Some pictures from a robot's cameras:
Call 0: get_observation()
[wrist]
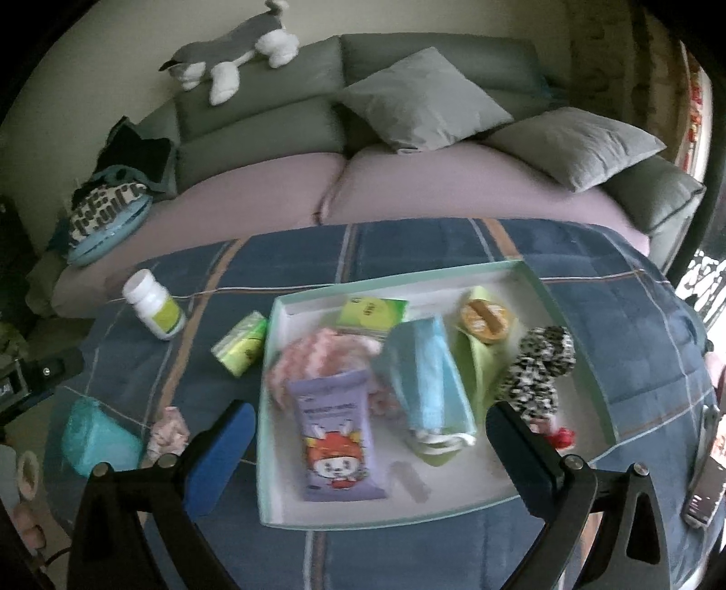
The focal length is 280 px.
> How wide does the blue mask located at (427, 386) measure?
48 millimetres
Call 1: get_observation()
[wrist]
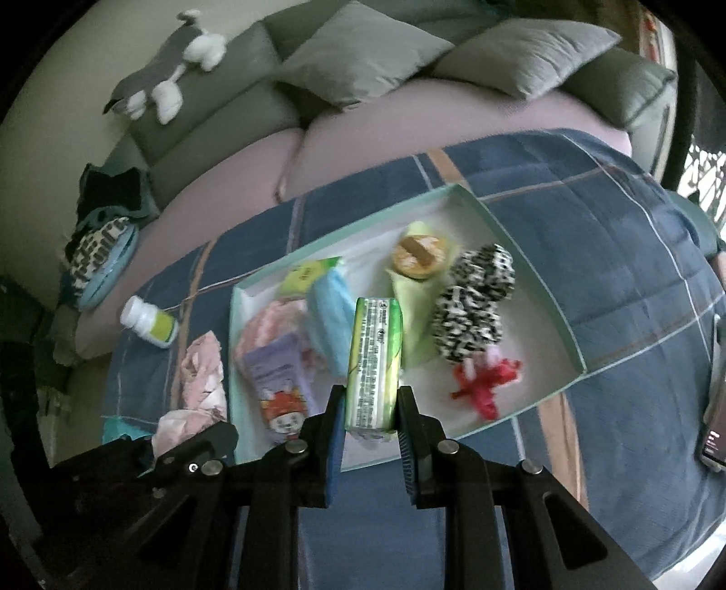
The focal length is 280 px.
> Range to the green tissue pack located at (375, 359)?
119 millimetres
